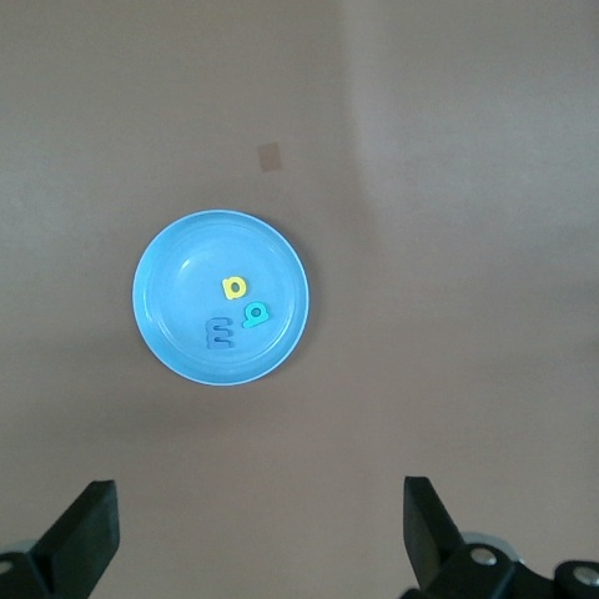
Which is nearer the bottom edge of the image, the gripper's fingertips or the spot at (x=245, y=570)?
the spot at (x=245, y=570)
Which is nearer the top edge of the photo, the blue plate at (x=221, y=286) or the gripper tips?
the blue plate at (x=221, y=286)
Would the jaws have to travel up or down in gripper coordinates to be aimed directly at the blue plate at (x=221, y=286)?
up
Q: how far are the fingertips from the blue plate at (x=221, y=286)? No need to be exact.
approximately 41 cm
